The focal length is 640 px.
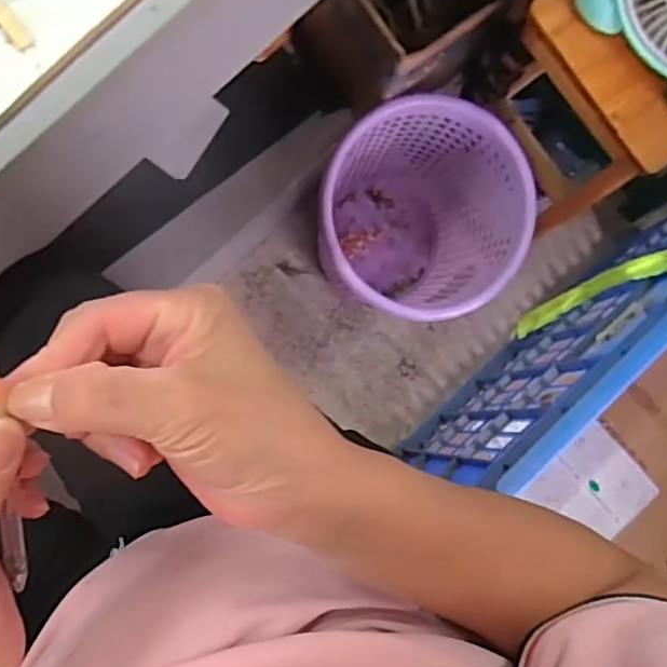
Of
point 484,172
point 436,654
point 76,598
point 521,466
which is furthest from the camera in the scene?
point 484,172

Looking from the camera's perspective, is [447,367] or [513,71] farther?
[447,367]

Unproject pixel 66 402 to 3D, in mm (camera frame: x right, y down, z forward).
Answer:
(-88, 22, 201)

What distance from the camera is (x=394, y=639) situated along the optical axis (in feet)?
0.997

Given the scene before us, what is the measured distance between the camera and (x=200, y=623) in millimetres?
296

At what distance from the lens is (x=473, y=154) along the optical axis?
94.0 cm

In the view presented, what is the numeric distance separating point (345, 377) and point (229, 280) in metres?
0.258

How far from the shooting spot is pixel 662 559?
3.674 feet

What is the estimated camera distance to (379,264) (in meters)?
1.118

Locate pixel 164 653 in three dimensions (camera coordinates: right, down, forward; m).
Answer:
(-0.080, 0.152, 0.285)

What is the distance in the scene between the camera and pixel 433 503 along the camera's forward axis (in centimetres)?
27.6

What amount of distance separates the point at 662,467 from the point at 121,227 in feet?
3.137

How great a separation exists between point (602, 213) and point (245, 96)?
2.198 feet

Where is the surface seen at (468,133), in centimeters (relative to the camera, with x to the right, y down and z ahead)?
(17.2, -25.8, 90.0)

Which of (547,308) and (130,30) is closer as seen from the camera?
(130,30)

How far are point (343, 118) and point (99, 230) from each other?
378 millimetres

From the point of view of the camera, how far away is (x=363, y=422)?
1108mm

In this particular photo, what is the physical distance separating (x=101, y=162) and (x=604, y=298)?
0.756 m

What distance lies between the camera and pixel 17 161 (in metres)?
0.358

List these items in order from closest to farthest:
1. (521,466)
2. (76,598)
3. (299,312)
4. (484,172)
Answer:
(76,598)
(521,466)
(484,172)
(299,312)

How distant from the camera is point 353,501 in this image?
0.251 m

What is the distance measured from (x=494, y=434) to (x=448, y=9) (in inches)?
21.11

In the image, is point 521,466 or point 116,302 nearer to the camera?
point 116,302
